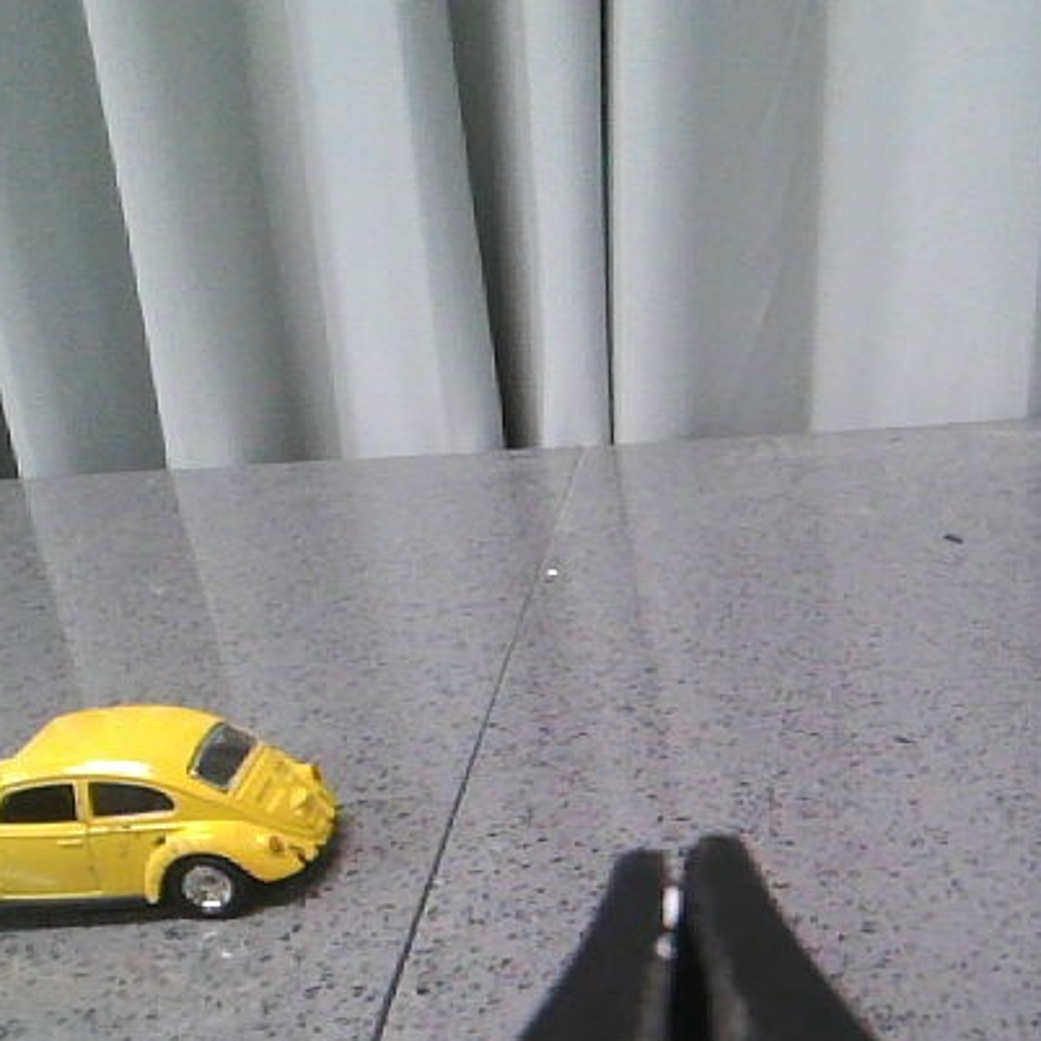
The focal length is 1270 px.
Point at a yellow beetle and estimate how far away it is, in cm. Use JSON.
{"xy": [156, 804], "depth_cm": 29.5}
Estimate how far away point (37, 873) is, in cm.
29.8
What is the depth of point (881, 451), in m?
0.644
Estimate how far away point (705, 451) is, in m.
0.667
